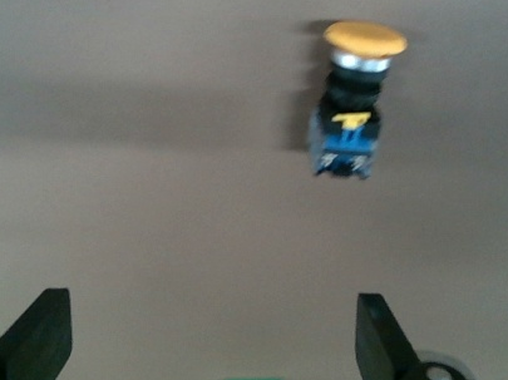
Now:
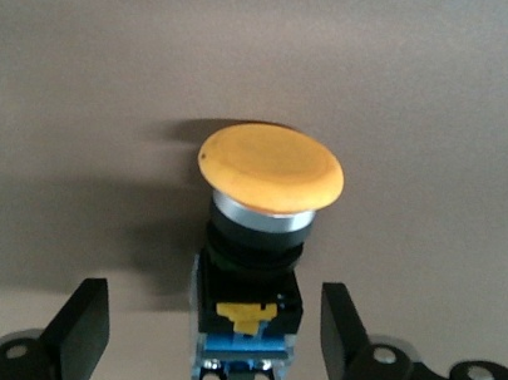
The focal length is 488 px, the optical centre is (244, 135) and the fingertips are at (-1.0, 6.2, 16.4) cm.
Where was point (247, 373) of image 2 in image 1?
[347, 169]
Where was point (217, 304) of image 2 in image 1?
[332, 116]
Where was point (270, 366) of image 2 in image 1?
[361, 165]
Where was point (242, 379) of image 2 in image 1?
[347, 171]
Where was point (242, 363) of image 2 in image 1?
[345, 161]
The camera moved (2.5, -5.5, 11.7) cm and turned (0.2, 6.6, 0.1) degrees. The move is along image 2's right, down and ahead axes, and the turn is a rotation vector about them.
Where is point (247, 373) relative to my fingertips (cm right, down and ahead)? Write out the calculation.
In image 1: (347, 169)
Lens distortion: small
Corrected for the turn = (347, 169) rotated by (-0.2, -6.6, -0.1) degrees = (290, 170)
Shift in y = 170 - 373 = -203 px
Pixels from centre = 170 - 135 = 35 px
Depth = (focal length * move down - pixels from centre * move ahead) / shift = (488 * (-5.5) - 35 * 11.7) / (-203) = (-2684 - 409.5) / (-203) = -3093.5 / (-203) = 15.2 cm
Right of the camera = (x - centre x) * depth / focal length = (247 - 244) * 15.2 / 488 = 0.1 cm
Down from the camera = (y - centre y) * depth / focal length = (373 - 135) * 15.2 / 488 = 7.4 cm
Offset = (right, down, depth) - fingertips = (0.1, 7.4, 15.2) - (-1.0, 6.2, 16.4) = (1.1, 1.2, -1.2) cm
Between the fingers? maybe
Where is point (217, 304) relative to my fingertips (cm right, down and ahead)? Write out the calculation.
In image 1: (332, 116)
Lens distortion: small
Corrected for the turn = (332, 116) rotated by (-0.2, -6.6, -0.1) degrees = (275, 118)
Shift in y = 118 - 304 = -186 px
Pixels from centre = 118 - 135 = -17 px
Depth = (focal length * move down - pixels from centre * move ahead) / shift = (488 * (-5.5) - (-17) * 11.7) / (-186) = (-2684 - (-198.9)) / (-186) = -2485.1 / (-186) = 13.4 cm
Right of the camera = (x - centre x) * depth / focal length = (217 - 244) * 13.4 / 488 = -0.7 cm
Down from the camera = (y - centre y) * depth / focal length = (304 - 135) * 13.4 / 488 = 4.6 cm
Offset = (right, down, depth) - fingertips = (-0.7, 4.6, 13.4) - (-1.0, 6.2, 16.4) = (0.3, -1.6, -3.0) cm
Between the fingers? no
